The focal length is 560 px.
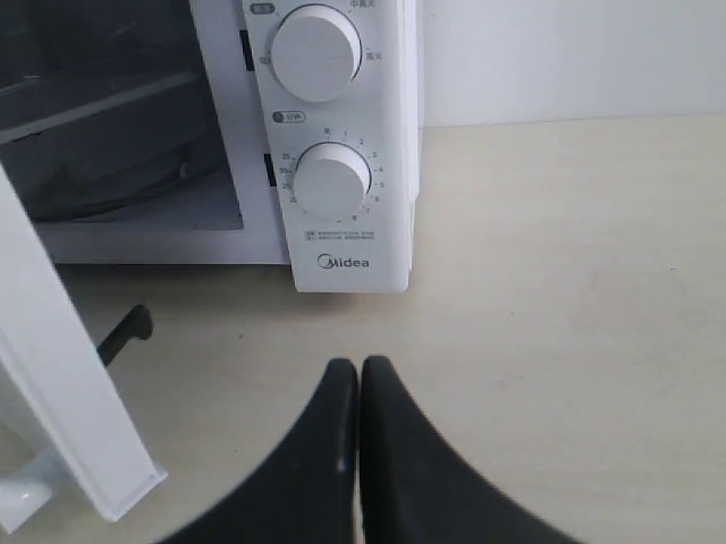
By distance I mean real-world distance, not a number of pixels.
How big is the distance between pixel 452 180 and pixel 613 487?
0.333 m

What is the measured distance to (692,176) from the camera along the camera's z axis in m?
0.520

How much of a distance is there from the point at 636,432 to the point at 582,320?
90 millimetres

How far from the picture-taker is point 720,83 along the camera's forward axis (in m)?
0.598

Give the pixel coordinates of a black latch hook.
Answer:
(124, 333)

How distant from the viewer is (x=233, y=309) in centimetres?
41.7

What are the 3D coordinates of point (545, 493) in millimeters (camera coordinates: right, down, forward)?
(91, 122, 280)

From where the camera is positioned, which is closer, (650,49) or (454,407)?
(454,407)

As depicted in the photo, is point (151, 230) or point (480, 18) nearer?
point (151, 230)

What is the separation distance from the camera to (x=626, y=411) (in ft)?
1.033

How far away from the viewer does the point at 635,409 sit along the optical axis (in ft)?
1.036

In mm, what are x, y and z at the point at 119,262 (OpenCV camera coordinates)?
(-195, 12, 454)

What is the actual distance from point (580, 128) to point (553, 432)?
418mm

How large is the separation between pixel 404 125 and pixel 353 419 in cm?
25.6

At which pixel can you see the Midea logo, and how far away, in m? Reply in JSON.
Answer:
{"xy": [340, 263], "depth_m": 0.375}

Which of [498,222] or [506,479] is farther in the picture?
[498,222]

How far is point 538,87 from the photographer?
0.617m

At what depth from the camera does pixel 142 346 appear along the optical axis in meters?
0.394

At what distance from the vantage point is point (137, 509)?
29.2cm
